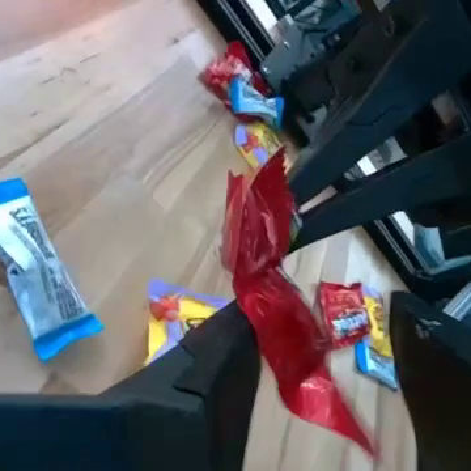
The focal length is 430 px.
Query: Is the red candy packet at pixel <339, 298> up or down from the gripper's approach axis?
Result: Down
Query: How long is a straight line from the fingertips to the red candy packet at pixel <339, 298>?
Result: Approx. 35.5cm
